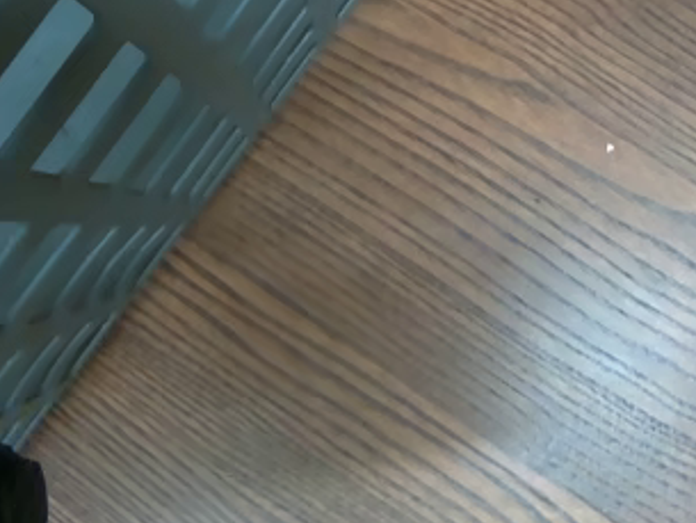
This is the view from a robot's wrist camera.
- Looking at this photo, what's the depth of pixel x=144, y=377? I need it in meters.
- 0.295 meters.
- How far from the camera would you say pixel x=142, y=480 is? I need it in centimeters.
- 29.4 centimeters.
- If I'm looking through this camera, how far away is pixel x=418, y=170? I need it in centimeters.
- 28.4 centimeters.
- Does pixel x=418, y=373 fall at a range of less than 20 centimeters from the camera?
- No.
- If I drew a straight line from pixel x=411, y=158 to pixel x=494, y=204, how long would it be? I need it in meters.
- 0.036 meters.
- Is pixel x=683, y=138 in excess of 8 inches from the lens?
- Yes.
